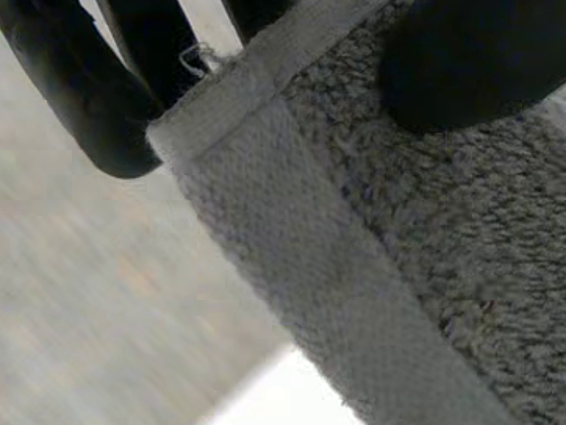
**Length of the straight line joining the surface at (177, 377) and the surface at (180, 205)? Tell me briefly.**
Straight-line distance, the surface at (177, 377) to the surface at (180, 205): 15.8cm.

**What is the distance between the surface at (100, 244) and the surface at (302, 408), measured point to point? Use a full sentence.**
The 3D distance between the surface at (100, 244) and the surface at (302, 408) comes to 22.3cm.

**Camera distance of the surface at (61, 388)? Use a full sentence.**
Measured from the camera, the surface at (61, 388) is 54.8cm away.

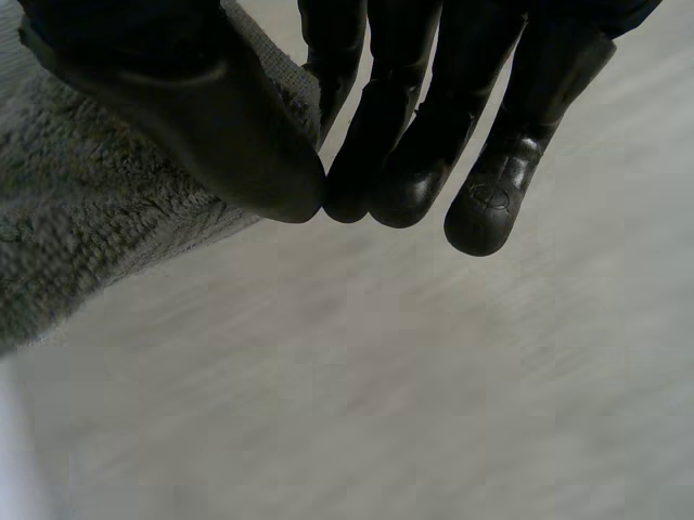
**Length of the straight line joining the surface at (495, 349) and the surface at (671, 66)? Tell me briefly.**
Straight-line distance, the surface at (495, 349) to the surface at (671, 66): 51.8cm.

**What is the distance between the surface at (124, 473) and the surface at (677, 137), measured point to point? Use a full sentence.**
The 3D distance between the surface at (124, 473) and the surface at (677, 137) comes to 84.8cm.

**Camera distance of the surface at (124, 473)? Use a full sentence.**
Measured from the camera, the surface at (124, 473) is 47.7cm away.

